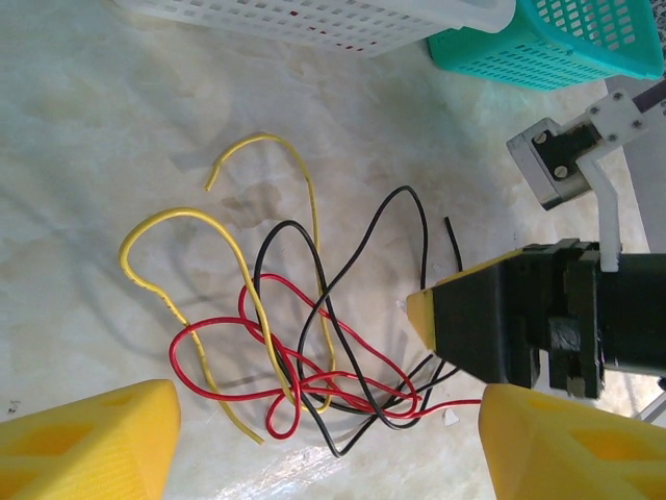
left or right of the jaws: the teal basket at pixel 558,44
right
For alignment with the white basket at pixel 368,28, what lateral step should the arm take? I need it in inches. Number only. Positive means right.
1.0
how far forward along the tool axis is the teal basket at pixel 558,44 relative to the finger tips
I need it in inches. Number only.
10.1
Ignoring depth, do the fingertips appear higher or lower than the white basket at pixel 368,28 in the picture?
lower
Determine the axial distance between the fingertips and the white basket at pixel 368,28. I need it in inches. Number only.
9.0
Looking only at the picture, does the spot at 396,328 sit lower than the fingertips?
no
